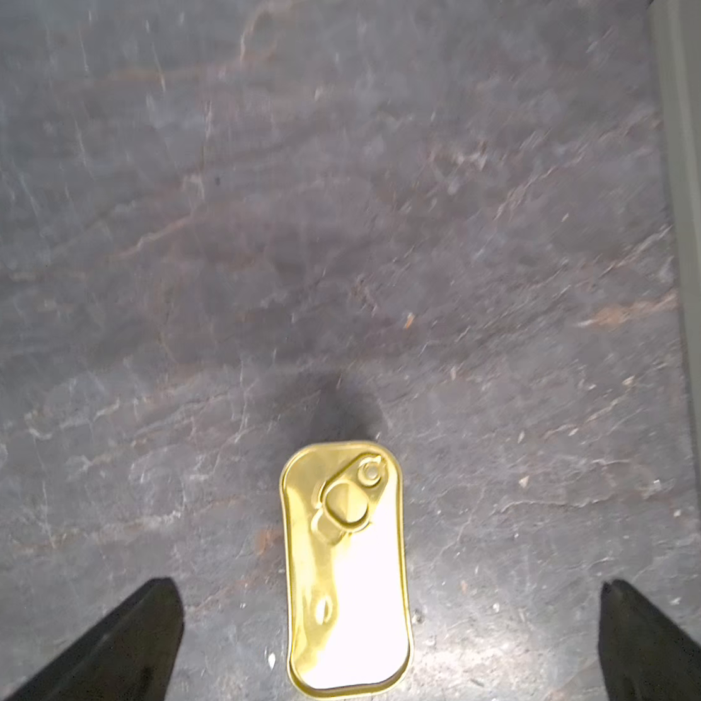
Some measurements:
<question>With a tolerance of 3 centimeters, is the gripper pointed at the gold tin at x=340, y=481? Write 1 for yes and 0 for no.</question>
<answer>0</answer>
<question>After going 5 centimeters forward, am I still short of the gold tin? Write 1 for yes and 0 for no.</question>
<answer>1</answer>
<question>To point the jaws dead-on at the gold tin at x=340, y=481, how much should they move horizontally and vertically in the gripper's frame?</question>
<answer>1.8 centimeters to the left, then 4.3 centimeters down</answer>
